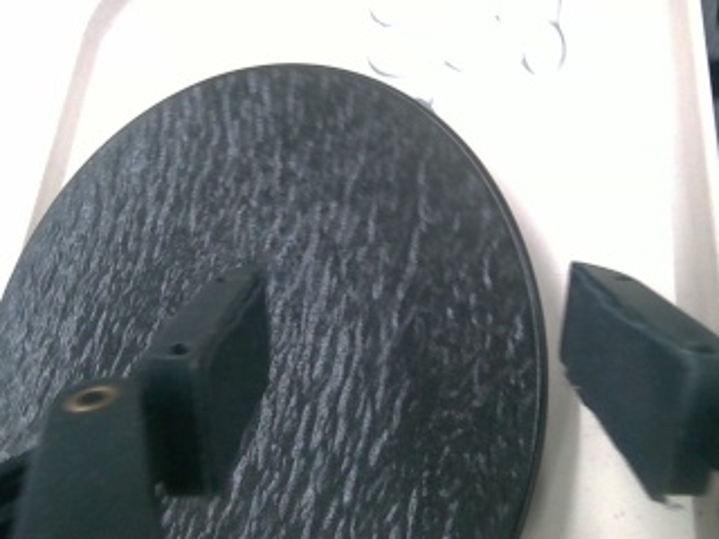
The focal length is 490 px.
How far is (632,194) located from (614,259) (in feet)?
0.067

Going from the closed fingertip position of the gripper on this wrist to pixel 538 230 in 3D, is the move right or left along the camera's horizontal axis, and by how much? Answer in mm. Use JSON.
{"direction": "right", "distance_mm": 43}

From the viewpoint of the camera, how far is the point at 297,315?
0.511ft

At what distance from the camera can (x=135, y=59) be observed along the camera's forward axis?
0.814 feet

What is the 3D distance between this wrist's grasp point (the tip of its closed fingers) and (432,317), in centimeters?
2.9

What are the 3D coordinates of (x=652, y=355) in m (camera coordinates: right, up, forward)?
(0.044, -0.013, 0.073)

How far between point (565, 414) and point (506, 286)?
3.8cm

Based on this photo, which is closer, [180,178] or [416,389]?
[416,389]

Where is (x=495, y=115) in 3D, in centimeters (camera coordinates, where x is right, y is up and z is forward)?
(4.6, 5.2, 16.3)

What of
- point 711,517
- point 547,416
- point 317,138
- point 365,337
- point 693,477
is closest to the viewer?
point 693,477

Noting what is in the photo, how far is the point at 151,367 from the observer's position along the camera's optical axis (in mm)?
71

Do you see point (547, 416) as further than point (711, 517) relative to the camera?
Yes

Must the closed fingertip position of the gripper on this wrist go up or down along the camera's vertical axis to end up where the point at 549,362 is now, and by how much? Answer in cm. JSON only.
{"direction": "down", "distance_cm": 1.9}

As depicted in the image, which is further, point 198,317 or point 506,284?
point 506,284

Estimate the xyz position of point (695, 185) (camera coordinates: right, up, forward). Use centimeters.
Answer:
(9.3, 2.3, 13.3)

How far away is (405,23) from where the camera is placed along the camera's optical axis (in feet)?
0.614

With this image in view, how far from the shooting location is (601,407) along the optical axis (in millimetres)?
87

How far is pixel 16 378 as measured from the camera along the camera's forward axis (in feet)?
0.624

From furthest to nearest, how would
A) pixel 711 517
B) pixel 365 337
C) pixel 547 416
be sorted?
pixel 365 337 > pixel 547 416 > pixel 711 517

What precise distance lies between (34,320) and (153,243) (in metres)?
0.061

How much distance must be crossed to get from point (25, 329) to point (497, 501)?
185 millimetres

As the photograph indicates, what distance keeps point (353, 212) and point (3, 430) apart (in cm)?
16.0

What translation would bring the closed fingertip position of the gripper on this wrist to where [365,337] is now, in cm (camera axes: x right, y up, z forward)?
(-1.0, -1.3, 3.3)

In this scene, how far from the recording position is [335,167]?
0.534 ft

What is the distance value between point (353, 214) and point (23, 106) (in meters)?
0.242

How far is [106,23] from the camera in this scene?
259 millimetres

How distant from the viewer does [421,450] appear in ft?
0.433
